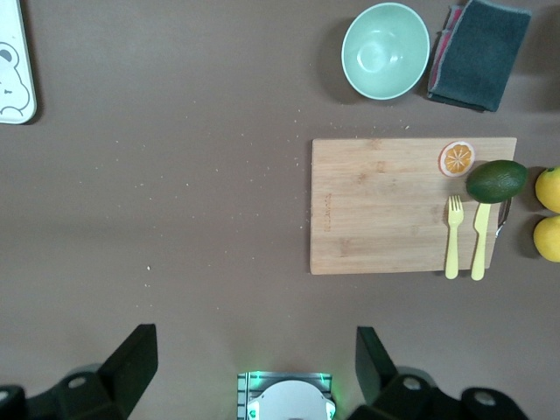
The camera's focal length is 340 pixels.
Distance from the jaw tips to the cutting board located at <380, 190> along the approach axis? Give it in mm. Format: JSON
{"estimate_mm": 399}
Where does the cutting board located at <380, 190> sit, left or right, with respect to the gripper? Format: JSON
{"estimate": "right"}
